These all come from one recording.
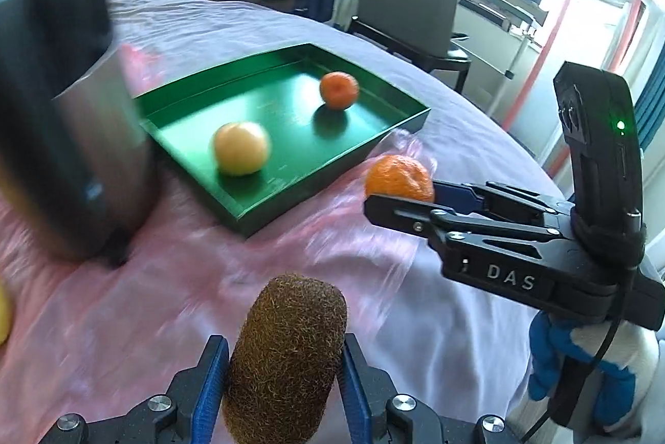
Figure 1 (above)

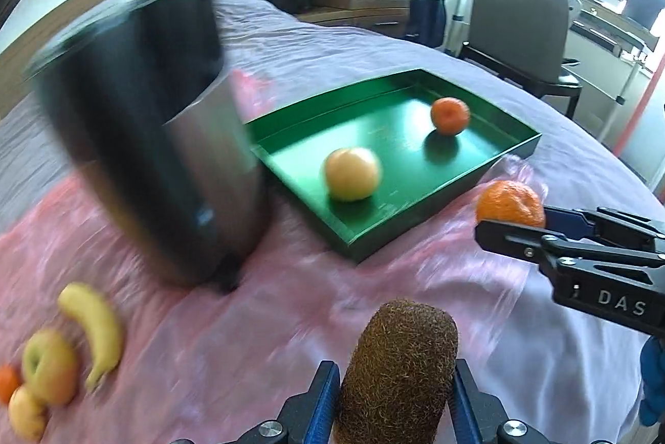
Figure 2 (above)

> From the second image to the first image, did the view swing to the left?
No
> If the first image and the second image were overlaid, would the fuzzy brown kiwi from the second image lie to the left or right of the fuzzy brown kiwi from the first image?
Right
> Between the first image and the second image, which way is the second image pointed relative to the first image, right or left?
Left
